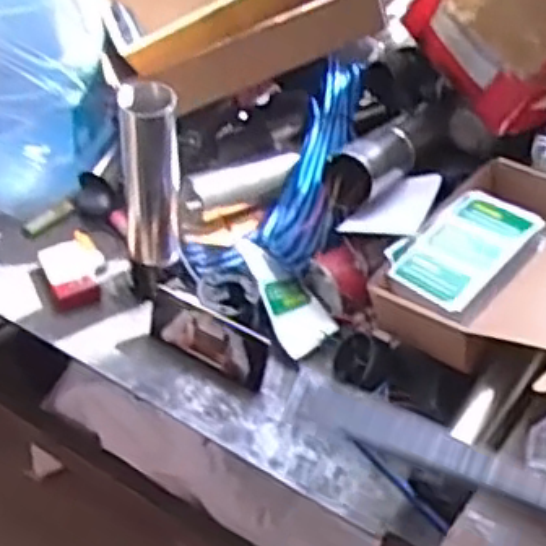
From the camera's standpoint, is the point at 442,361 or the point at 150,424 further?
the point at 150,424

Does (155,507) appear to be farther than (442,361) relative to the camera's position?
Yes

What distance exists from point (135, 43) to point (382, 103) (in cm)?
36.1

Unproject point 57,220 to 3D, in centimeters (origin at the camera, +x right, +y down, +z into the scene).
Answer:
(-31.5, -7.7, 132.9)

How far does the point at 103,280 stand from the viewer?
1.245 meters

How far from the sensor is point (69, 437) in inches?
67.36

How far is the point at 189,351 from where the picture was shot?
44.62 inches

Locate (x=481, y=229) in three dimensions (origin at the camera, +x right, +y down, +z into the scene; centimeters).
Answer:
(24.3, -5.1, 109.9)

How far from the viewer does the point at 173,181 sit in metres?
1.119

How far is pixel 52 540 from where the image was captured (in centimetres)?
166.7

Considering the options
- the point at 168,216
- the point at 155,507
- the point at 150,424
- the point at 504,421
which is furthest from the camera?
the point at 155,507

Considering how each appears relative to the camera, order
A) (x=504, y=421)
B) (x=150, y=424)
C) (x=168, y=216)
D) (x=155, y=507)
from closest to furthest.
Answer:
(x=504, y=421), (x=168, y=216), (x=150, y=424), (x=155, y=507)

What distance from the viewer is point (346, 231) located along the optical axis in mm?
1139

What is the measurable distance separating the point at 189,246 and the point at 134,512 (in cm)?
64.9

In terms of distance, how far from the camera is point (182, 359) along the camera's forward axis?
114.1 cm

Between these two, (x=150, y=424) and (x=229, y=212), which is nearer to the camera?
(x=229, y=212)

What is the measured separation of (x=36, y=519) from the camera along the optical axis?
5.490 ft

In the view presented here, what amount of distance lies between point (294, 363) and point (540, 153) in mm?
393

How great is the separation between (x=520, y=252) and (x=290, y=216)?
0.295 meters

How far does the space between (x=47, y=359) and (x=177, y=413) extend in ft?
2.431

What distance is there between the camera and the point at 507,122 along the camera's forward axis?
1219mm

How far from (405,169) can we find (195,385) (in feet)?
1.329

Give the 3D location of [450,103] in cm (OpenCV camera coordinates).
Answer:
(26.7, -25.6, 140.5)
